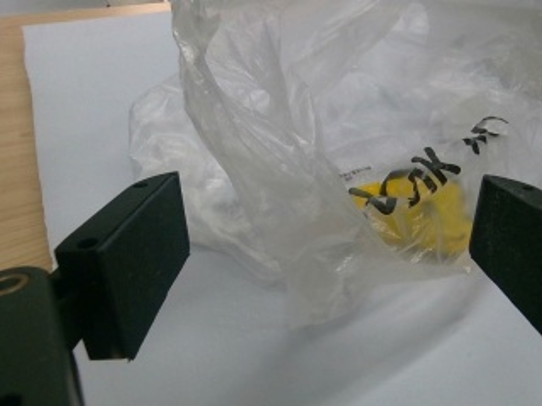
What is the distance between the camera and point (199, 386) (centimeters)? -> Roughly 18.7 centimeters.
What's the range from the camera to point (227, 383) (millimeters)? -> Roughly 188 millimeters.
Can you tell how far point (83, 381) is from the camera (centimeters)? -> Roughly 18.7 centimeters.
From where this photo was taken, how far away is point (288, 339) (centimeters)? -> Roughly 20.3 centimeters.
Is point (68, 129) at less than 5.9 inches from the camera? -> Nope.
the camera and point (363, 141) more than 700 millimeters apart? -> Nope.
